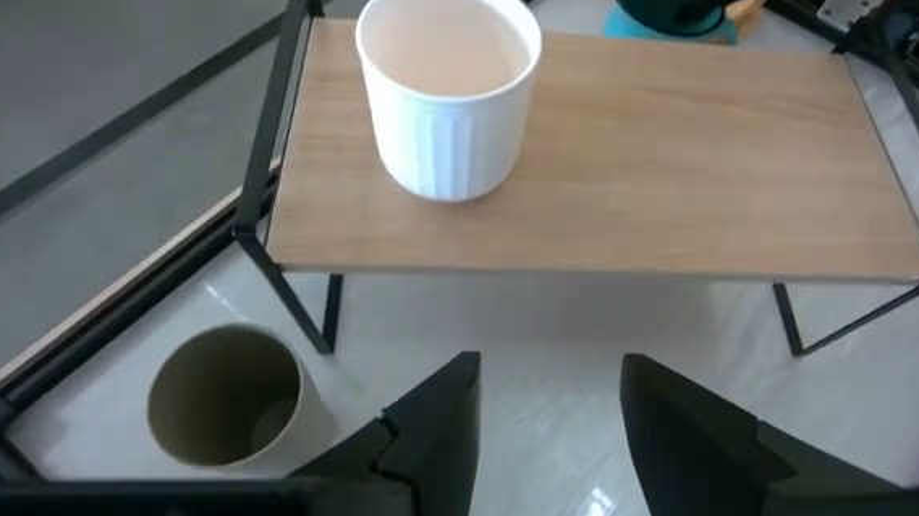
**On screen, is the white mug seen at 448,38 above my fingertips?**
yes

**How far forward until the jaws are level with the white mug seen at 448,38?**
21.0cm

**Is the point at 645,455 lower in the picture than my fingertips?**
yes

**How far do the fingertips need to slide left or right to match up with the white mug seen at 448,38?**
4.1cm to the left

